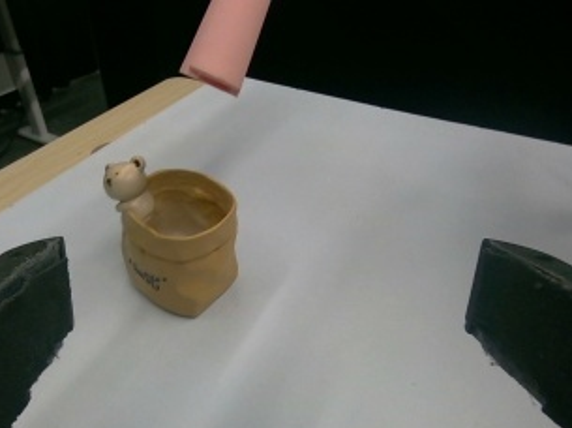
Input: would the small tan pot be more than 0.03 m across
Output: yes
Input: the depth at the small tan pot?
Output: 0.242 m
